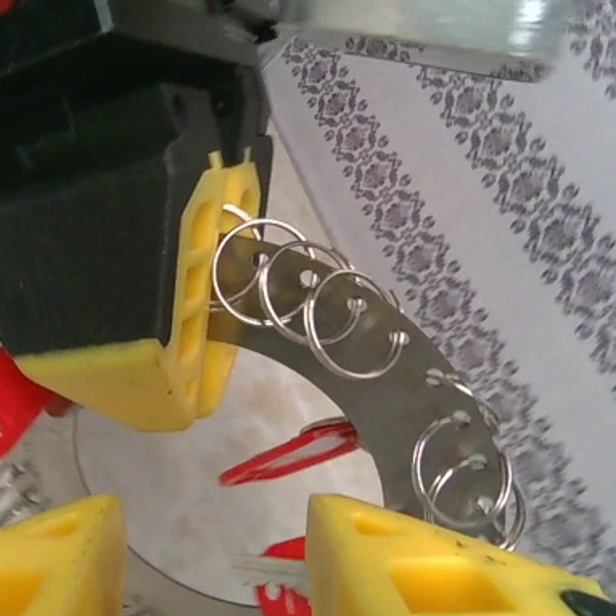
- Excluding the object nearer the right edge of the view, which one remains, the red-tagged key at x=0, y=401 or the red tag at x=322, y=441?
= the red-tagged key
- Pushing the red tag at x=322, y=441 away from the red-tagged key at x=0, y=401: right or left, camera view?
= right
